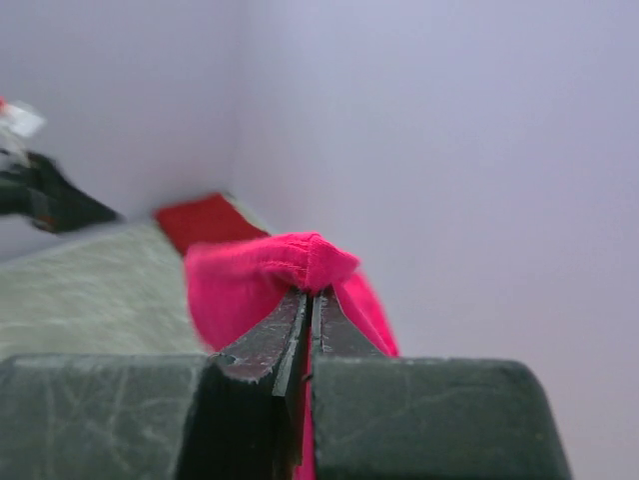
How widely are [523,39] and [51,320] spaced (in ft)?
3.03

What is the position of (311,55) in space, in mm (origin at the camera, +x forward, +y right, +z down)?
(792, -33, -369)

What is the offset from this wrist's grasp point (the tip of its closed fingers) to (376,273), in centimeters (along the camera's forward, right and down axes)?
(70.5, 11.3, 5.8)

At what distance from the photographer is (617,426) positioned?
59.2cm

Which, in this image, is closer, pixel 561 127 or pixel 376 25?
pixel 561 127

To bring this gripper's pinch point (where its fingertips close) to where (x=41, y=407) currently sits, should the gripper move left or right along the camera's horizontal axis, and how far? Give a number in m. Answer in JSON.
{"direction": "left", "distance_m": 0.018}

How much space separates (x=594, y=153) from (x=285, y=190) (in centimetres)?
66.7

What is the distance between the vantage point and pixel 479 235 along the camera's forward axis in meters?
0.65

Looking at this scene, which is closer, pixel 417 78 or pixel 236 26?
pixel 417 78

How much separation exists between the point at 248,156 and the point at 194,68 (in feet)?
0.83

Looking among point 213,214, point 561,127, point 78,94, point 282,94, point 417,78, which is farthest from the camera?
point 213,214

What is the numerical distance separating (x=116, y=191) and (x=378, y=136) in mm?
646

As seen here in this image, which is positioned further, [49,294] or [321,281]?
[49,294]

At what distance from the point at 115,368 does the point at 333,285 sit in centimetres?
10.2

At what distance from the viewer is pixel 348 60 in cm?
73.0

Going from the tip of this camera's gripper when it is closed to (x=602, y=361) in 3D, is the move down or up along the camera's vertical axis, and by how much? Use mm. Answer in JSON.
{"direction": "down", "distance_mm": 165}

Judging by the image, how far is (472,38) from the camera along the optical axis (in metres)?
0.56

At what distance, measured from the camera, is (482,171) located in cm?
61.6

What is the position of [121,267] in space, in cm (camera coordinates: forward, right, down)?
(87.3, -46.0, 6.6)

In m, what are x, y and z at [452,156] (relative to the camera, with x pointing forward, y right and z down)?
(0.645, 0.207, -0.134)

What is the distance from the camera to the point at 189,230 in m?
0.97

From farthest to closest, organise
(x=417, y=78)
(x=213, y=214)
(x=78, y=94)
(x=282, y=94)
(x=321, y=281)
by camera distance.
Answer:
(x=213, y=214), (x=282, y=94), (x=78, y=94), (x=417, y=78), (x=321, y=281)

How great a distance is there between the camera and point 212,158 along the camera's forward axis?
1.09 meters

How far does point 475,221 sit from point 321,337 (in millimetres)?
617

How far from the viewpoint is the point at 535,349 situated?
0.65 m

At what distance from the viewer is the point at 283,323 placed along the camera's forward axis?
0.10 meters

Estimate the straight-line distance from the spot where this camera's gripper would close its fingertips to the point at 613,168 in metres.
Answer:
0.52
